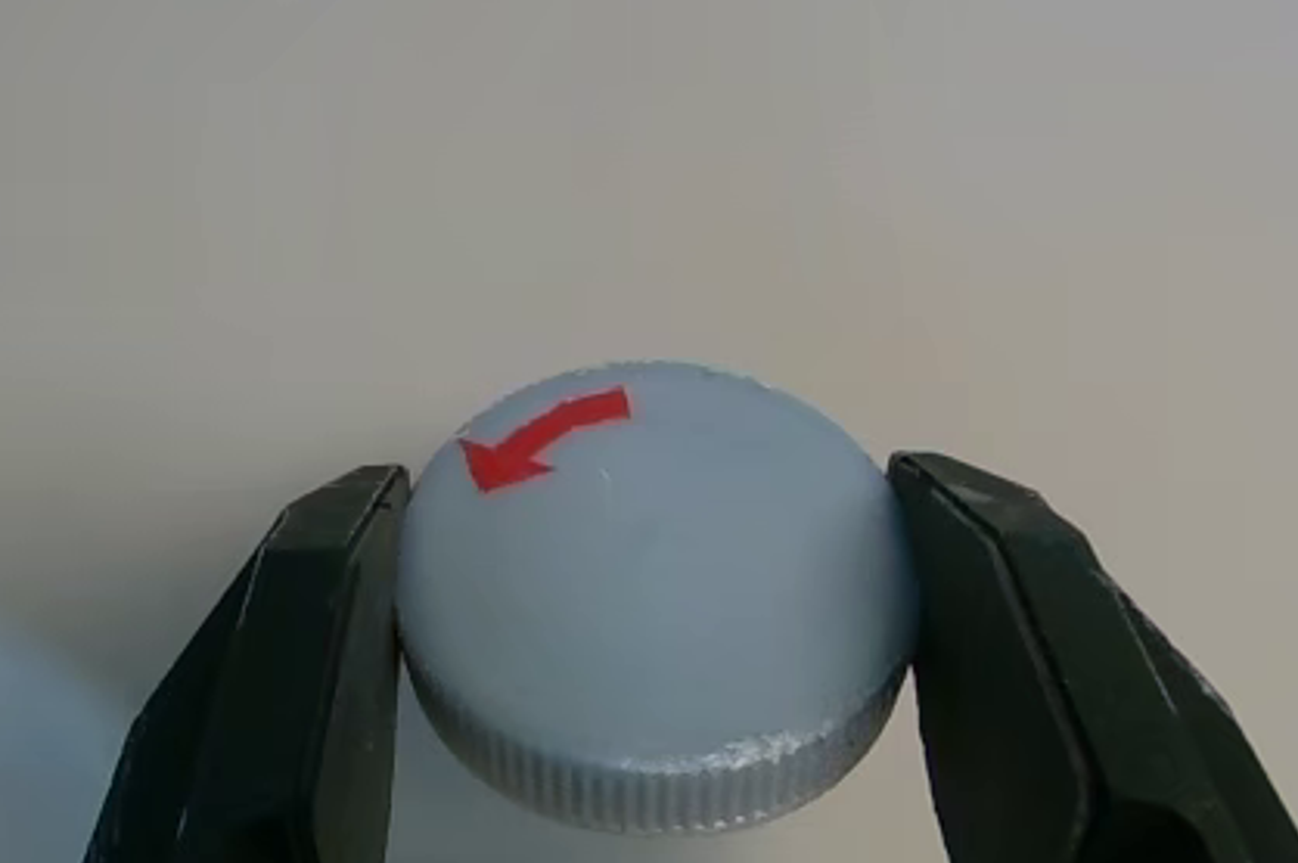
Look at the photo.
The true width of the cap at (656,588) is 4.7 cm.
From the viewpoint of this photo, the cap at (656,588) is 11.1 cm away.
